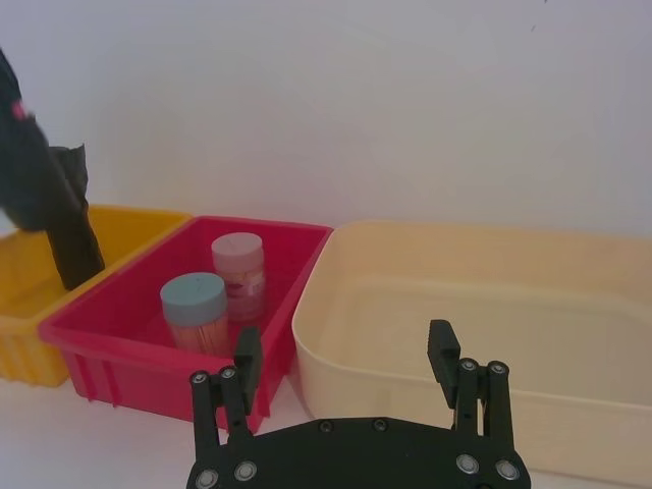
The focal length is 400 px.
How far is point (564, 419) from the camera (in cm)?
22.3
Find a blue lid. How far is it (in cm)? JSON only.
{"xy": [194, 297], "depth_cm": 30.3}
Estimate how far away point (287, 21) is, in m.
0.436
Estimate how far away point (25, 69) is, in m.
0.525
